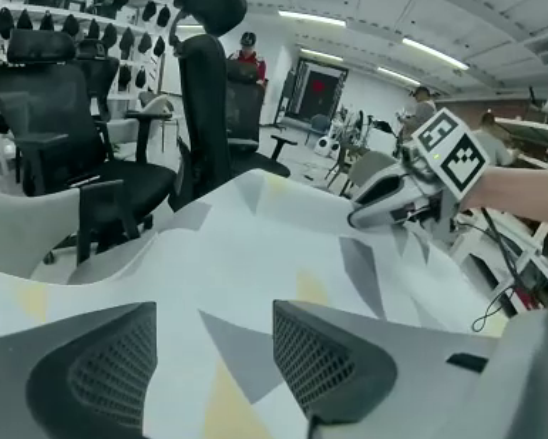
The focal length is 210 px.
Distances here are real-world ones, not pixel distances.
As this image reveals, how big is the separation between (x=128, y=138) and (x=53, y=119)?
410 millimetres

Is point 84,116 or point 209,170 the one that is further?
point 84,116

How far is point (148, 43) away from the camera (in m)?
1.743

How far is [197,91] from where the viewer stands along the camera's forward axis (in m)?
0.499

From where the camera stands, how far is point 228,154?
0.576m

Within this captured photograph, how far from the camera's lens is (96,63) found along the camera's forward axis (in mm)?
1057

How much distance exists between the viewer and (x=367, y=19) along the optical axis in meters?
3.063

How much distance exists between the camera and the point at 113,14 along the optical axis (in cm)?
120.5

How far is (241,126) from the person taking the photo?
5.077 ft

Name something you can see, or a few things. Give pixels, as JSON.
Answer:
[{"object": "tablecloth", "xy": [256, 233]}]

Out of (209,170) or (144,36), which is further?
(144,36)

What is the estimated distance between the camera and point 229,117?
1.470 metres

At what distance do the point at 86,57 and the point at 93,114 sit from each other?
0.508 metres

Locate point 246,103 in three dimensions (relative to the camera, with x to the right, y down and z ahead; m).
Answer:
(-0.184, -0.911, 1.524)

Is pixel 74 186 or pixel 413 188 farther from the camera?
pixel 74 186

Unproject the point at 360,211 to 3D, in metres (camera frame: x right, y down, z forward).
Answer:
(0.119, -0.009, 0.293)

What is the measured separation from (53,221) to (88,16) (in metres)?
2.316

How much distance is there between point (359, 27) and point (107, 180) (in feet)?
16.767
